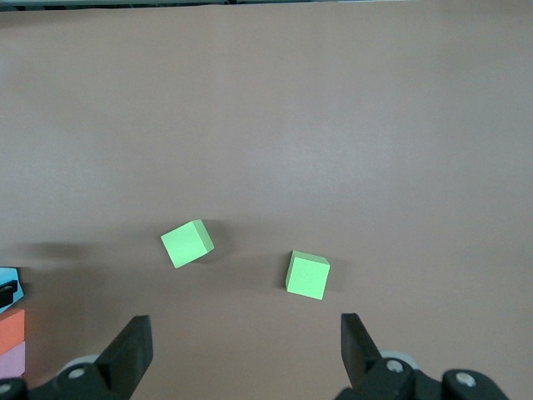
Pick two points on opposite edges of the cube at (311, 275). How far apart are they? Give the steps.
Physical size ≈ 6.6 cm
Endpoints: (288, 270), (327, 279)
Size in pixels = √((327 − 288)² + (279 − 270)²) = 40 px
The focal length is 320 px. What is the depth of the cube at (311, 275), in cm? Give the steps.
Depth = focal length × physical size / size in pixels = 320 × 6.6 / 40 = 52.8 cm
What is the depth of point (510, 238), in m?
0.578
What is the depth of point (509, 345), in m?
0.587
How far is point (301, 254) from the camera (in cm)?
57.0
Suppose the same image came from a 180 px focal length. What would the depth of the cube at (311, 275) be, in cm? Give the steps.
Depth = focal length × physical size / size in pixels = 180 × 6.6 / 40 = 29.7 cm
